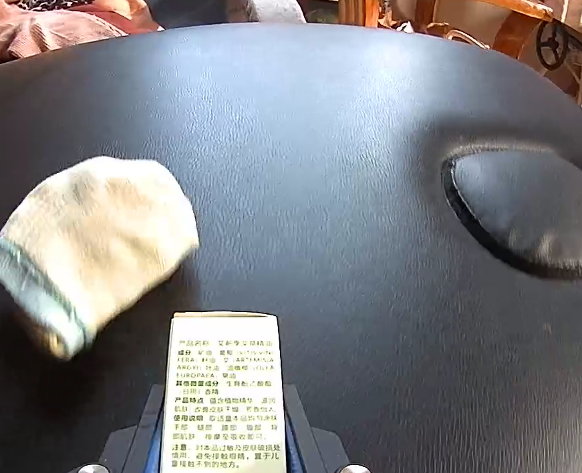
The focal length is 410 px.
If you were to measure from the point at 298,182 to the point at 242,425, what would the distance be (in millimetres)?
139

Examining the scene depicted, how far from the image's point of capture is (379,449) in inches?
4.77

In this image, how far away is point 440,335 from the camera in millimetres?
154

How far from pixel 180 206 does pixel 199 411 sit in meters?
0.085

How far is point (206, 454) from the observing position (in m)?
0.083

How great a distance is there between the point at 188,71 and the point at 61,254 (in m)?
0.213

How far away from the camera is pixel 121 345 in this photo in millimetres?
138

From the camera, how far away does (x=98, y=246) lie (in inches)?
5.17

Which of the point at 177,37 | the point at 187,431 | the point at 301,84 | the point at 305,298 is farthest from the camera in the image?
the point at 177,37

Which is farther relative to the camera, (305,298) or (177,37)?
(177,37)

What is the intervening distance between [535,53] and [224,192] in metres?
1.542

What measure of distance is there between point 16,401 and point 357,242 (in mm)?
156

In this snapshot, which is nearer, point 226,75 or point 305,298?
point 305,298

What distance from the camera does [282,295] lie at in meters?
0.160

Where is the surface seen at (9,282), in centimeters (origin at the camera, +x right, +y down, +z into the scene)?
(-9.6, 1.4, 11.7)

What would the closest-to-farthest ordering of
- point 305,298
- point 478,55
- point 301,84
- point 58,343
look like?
point 58,343 < point 305,298 < point 301,84 < point 478,55

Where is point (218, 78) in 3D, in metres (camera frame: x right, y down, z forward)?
(-0.050, -0.118, 0.285)

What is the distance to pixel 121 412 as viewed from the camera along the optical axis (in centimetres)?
12.1

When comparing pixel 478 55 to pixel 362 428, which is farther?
pixel 478 55

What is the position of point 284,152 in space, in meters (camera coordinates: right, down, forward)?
(-0.003, -0.046, 0.225)

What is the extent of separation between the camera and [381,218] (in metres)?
0.196

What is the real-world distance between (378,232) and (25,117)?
0.255 m

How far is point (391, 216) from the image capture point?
7.80 inches
